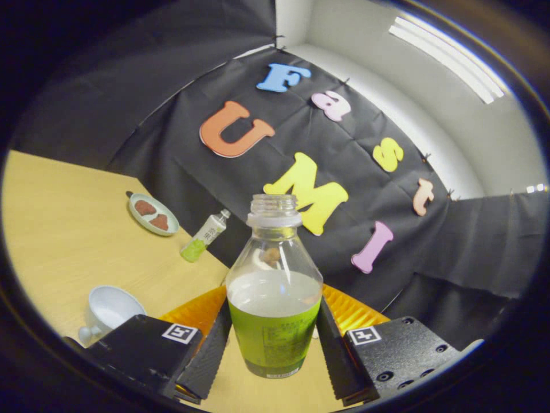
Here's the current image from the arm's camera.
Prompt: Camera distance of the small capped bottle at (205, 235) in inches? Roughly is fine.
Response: about 20 in

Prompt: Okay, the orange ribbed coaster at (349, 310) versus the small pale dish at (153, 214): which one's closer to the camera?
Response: the orange ribbed coaster

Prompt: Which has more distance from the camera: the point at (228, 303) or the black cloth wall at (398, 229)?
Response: the black cloth wall at (398, 229)

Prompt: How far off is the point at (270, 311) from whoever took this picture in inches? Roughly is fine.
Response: about 3 in

